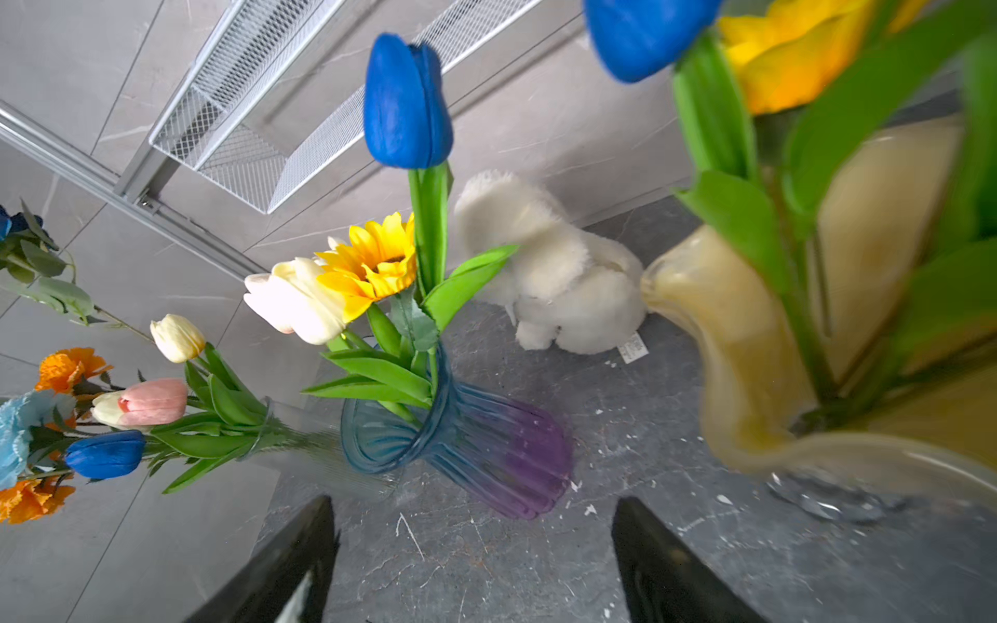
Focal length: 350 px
Input: If this shot were printed on clear film and looked at from the front, would the yellow sunflower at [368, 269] appear on the right or left of the plush toy? Return JSON.
Output: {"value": "left"}
Input: If the image were rotated by 180 degrees, would the plush toy lie to the left or right of the yellow sunflower? Return JSON.
Output: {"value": "left"}
Input: If the gripper swept sideways toward the white tag at [631, 349], which of its sides, right or left, would the gripper reach first, as seen from the camera? Return JSON.
Output: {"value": "left"}
